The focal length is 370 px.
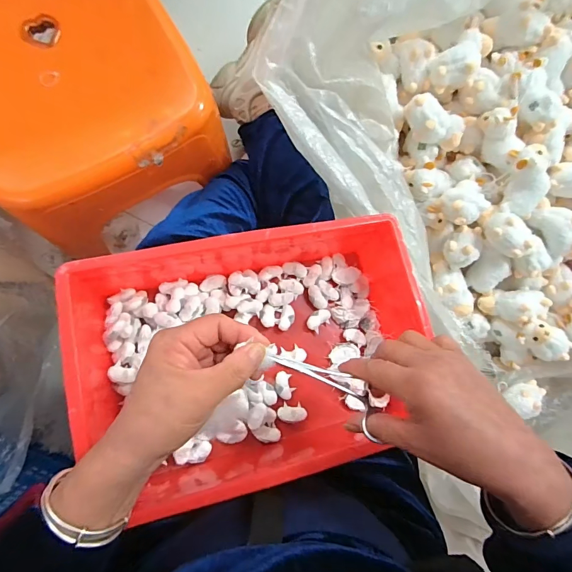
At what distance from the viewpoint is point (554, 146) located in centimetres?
70.1

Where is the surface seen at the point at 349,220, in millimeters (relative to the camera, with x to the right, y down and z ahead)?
(74, -75, 430)

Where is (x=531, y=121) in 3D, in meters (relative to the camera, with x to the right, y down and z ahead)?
(0.452, -0.301, 0.683)

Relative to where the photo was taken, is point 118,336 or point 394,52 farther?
point 394,52

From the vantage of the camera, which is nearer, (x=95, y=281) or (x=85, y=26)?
(x=95, y=281)

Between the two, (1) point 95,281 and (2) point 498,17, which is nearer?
(1) point 95,281

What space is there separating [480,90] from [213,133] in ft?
1.685

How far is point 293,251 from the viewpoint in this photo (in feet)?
1.588

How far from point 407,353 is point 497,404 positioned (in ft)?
0.224

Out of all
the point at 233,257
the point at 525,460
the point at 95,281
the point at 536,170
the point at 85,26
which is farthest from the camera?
the point at 536,170

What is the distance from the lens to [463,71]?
681mm

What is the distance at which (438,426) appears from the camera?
0.838 ft

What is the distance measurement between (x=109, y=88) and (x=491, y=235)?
69.0cm

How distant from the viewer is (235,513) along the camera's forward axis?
360 millimetres

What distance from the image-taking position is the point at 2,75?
493mm

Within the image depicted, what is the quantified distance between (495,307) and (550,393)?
0.769 ft

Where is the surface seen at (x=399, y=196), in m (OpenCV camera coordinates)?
(0.190, -0.149, 0.623)

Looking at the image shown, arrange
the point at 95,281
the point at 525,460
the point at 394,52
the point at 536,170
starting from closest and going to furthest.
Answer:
the point at 525,460 < the point at 95,281 < the point at 536,170 < the point at 394,52

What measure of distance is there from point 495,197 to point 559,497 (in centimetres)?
63.2

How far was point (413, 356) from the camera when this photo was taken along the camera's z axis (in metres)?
0.289

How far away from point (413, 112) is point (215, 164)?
0.385 metres

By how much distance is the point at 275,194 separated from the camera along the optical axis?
0.615 m

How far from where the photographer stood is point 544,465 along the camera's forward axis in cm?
24.3
